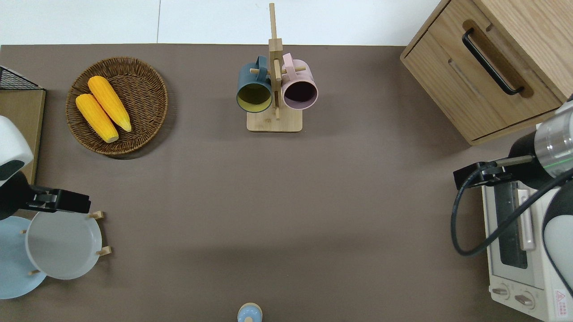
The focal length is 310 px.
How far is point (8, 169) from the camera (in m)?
0.343
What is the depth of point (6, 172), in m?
0.344
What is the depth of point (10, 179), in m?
0.383
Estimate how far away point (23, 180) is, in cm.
40.2
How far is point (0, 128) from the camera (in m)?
0.347
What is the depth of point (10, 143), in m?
0.343
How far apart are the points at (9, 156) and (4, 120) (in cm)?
5.0
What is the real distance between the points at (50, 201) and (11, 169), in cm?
8.5
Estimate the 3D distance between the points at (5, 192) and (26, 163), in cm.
5.7
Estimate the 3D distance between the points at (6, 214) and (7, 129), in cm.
11.7
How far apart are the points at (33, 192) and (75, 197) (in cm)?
4.8
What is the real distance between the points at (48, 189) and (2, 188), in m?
0.080
